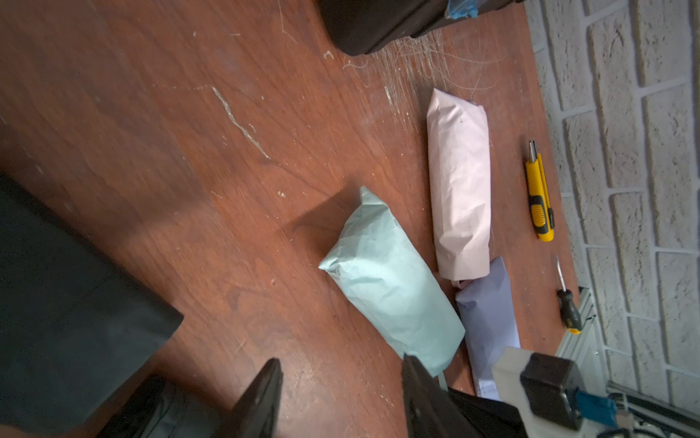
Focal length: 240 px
**Question:** Looking at this photo, is the surface at [279, 350] or the black sleeve at pixel [75, 303] farther from where the picture was taken?
**Answer:** surface at [279, 350]

**Question:** From where the camera stands, is the surface at [478, 344] or the surface at [128, 95] closer?
**Answer:** surface at [128, 95]

**Question:** From the camera, how far is the surface at [248, 145]? Measure in centimetres. Digits only.
**Answer:** 17.0

**Question:** Find the distance between the surface at [289, 238] and the camera. Measure in centimetres. Digits only.
**Answer:** 18.6

**Question:** Estimate how far from the lens the surface at [370, 91] is. Measure in centimetres. Digits only.
**Answer:** 22.5

